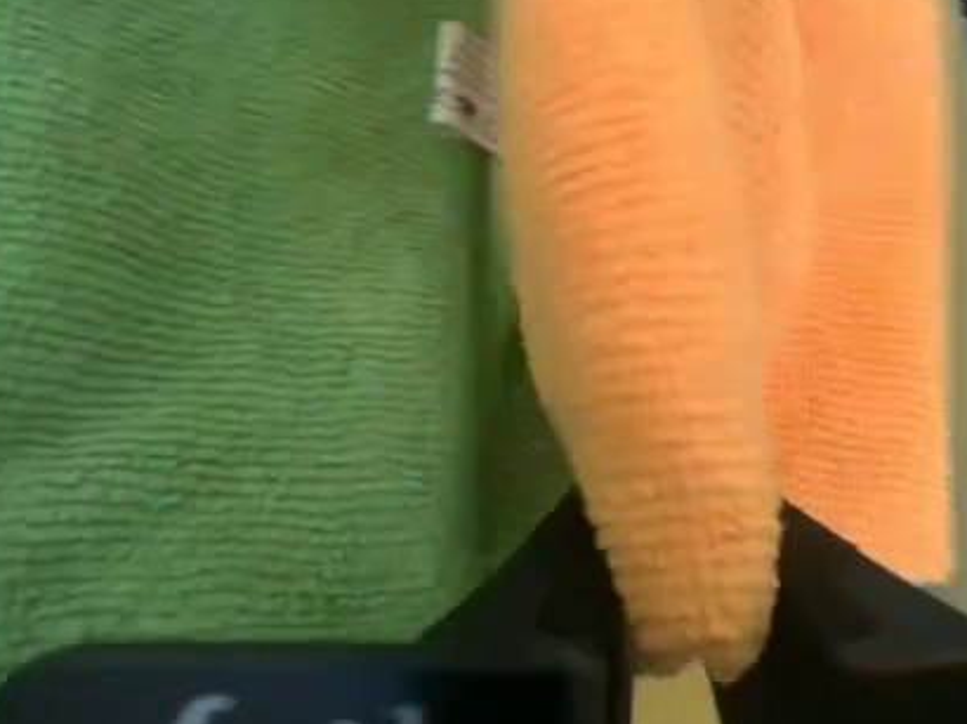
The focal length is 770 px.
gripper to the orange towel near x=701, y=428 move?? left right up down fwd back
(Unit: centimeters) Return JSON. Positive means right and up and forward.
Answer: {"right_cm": 0.2, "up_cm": 2.4, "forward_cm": -2.7}
